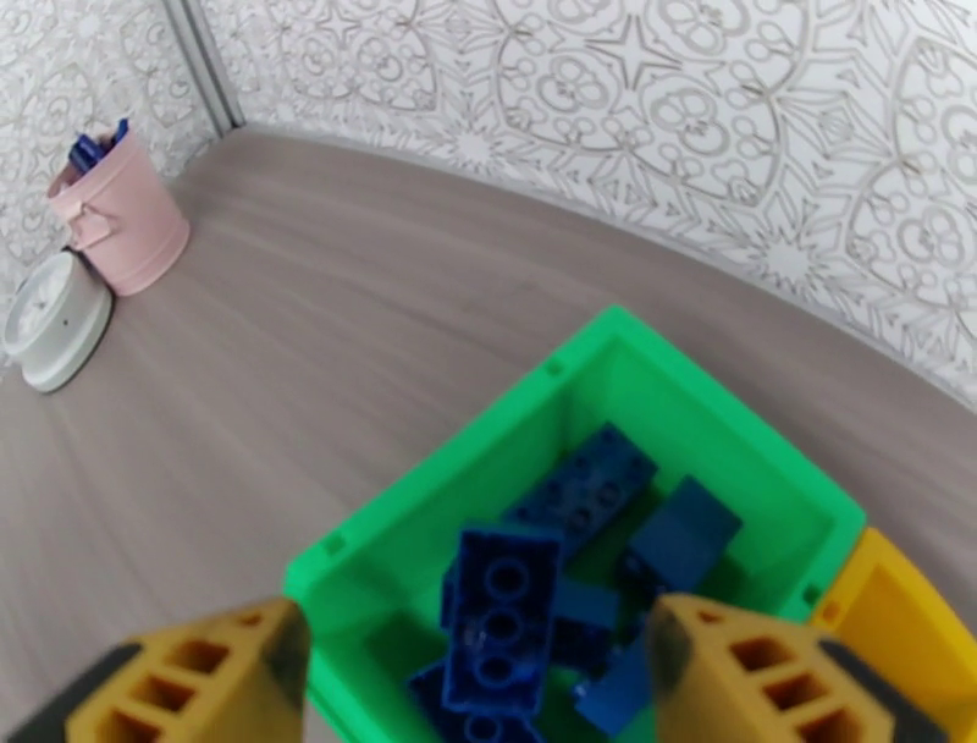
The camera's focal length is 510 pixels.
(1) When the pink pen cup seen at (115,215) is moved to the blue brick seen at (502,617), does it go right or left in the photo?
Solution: right
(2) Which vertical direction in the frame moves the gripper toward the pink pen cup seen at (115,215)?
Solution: up
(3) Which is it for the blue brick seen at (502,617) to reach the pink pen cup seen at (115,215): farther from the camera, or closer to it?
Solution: farther
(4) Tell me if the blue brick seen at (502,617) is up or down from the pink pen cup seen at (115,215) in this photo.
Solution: down
